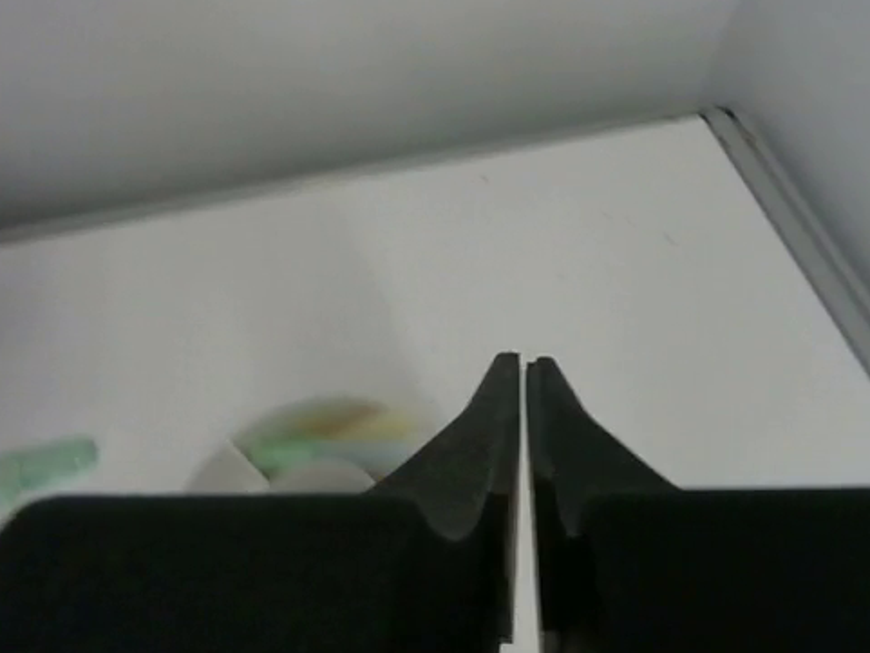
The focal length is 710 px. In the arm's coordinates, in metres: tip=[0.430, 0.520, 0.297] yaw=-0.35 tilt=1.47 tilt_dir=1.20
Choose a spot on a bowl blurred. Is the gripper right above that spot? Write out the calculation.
Bowl blurred: at (315, 438)
Where the gripper would land: (457, 617)
Offset right in the picture ≈ -0.080 m
Offset up in the picture ≈ 0.070 m
Picture right, in the arm's axes = (cos(yaw), sin(yaw)) = (cos(-0.35), sin(-0.35)) = (0.939, -0.343)
Picture up, in the arm's axes = (-sin(yaw), cos(yaw)) = (0.343, 0.939)
Move = offset right × picture right + offset up × picture up = -0.080 × (0.939, -0.343) + 0.070 × (0.343, 0.939) = (-0.051, 0.093) m
Goal = tip + move = (0.430, 0.520) + (-0.051, 0.093) = (0.379, 0.613) m
Distance to move = √((-0.051)² + 0.093²) = 0.106 m
Lined up (within 0.02 m)? 0.106 ≥ 0.02, so no
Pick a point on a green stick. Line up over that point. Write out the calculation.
Green stick: at (17, 478)
Where the gripper would land: (457, 617)
Offset right in the picture ≈ -0.257 m
Offset up in the picture ≈ 0.069 m
Picture right, in the arm's axes = (cos(yaw), sin(yaw)) = (cos(-0.35), sin(-0.35)) = (0.939, -0.343)
Picture up, in the arm's axes = (-sin(yaw), cos(yaw)) = (0.343, 0.939)
Move = offset right × picture right + offset up × picture up = -0.257 × (0.939, -0.343) + 0.069 × (0.343, 0.939) = (-0.218, 0.153) m
Goal = tip + move = (0.430, 0.520) + (-0.218, 0.153) = (0.212, 0.673) m
Distance to move = √((-0.218)² + 0.153²) = 0.266 m
Lined up before the move (within 0.02 m)? 0.266 ≥ 0.02, so no
